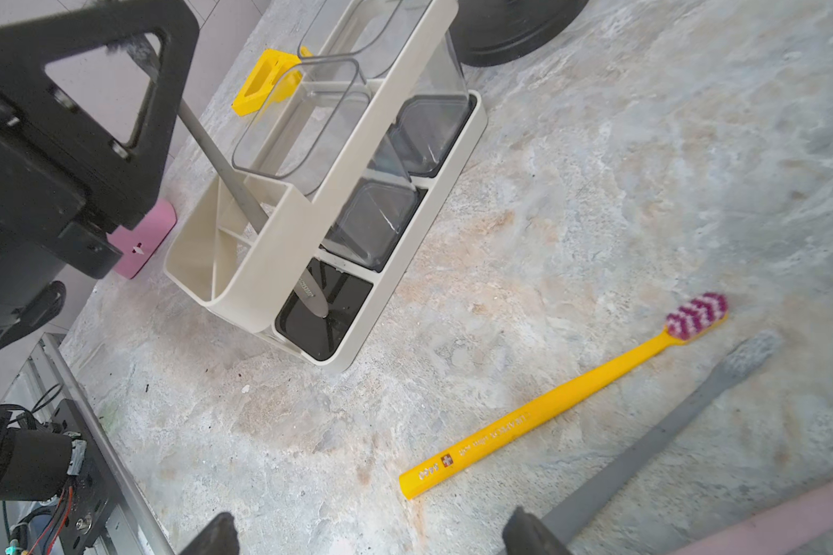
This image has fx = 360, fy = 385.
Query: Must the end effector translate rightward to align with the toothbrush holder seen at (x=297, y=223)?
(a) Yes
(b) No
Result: (b)
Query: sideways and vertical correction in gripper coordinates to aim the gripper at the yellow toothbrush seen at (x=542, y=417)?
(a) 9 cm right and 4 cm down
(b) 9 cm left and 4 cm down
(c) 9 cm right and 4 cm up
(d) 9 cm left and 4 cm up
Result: (a)
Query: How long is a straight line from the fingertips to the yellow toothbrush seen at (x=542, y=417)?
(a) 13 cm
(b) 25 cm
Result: (a)
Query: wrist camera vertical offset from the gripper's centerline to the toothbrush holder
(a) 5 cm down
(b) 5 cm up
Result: (b)
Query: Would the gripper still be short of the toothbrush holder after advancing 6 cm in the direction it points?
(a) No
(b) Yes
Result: (b)
